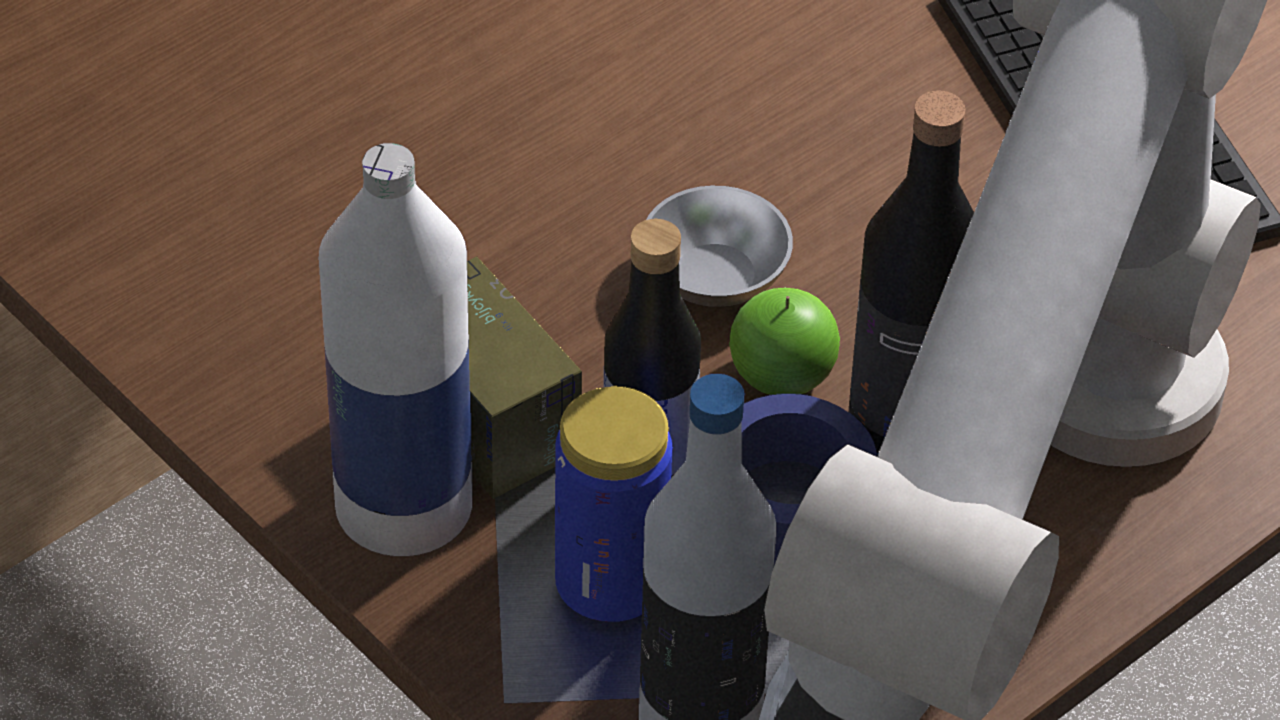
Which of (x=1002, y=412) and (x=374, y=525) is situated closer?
(x=1002, y=412)

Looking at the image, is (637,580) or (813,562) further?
(637,580)

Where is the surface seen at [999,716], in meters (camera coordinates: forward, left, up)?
(2.294, -0.221, -0.219)

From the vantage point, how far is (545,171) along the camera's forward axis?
8.530 feet

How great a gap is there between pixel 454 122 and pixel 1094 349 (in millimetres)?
509

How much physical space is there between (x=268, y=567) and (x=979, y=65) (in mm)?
1140

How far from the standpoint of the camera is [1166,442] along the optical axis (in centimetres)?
241.4

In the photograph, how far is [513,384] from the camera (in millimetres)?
2358

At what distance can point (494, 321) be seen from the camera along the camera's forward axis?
2.394 metres

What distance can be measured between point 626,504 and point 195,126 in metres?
0.546

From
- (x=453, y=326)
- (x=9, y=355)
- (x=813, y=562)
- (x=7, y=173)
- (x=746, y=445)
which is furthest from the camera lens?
(x=9, y=355)

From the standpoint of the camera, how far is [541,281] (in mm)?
2530

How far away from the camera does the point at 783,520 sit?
233.2 cm

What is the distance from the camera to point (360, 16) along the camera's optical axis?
270.1 centimetres

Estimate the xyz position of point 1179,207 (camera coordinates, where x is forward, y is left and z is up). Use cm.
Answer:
(226.5, -32.8, 9.3)

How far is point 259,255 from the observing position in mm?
2542

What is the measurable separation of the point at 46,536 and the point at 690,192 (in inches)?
47.89
